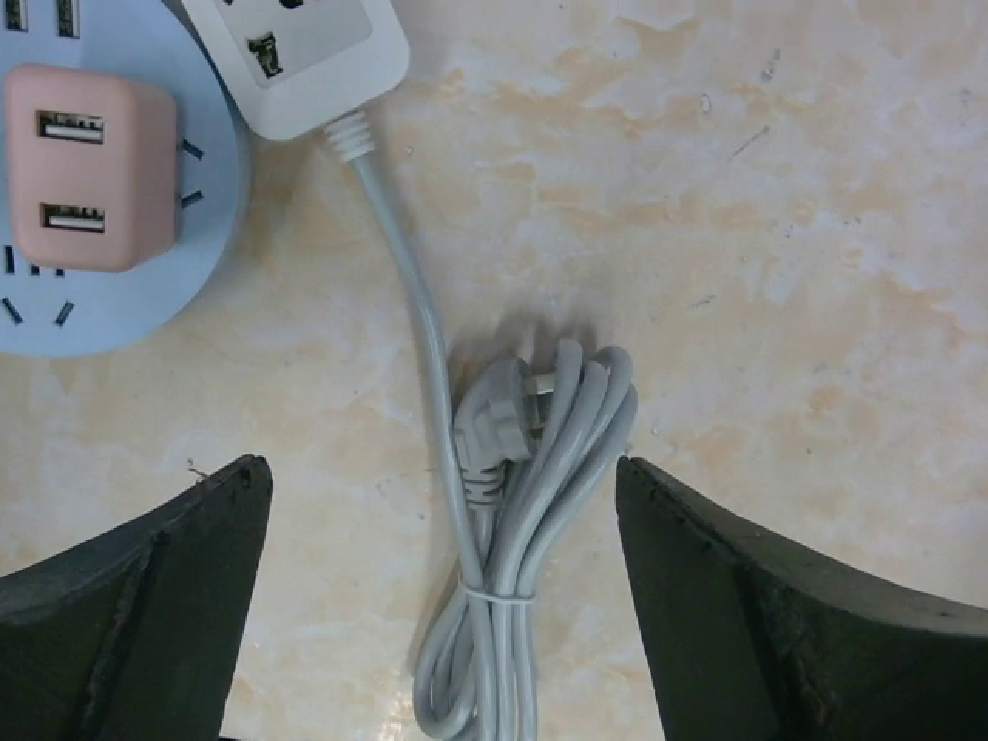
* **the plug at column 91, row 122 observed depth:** 0.133 metres
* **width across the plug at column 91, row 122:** 0.036 metres
